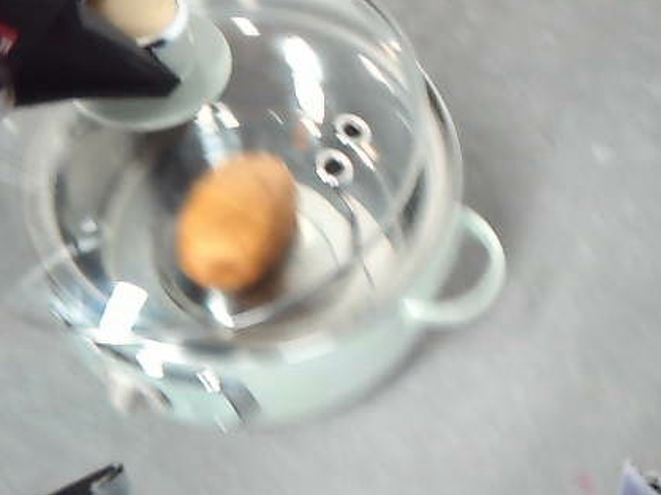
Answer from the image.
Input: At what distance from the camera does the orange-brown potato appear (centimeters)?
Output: 40.9 centimetres.
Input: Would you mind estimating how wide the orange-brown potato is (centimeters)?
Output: 6.7 centimetres.
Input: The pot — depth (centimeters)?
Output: 41.2 centimetres.
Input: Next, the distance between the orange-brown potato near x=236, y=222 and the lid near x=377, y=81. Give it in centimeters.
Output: 12.1 centimetres.
